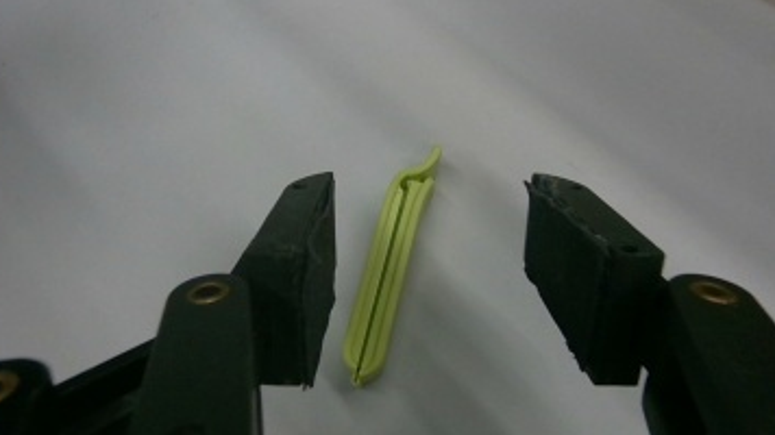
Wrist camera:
From the image, the width of the slim yellow-green plastic clip at 390,266 is estimated at 1 centimetre.
From the look of it, the slim yellow-green plastic clip at 390,266 is 12 centimetres from the camera.
The true length of the slim yellow-green plastic clip at 390,266, not its pixel size, is 6 centimetres.
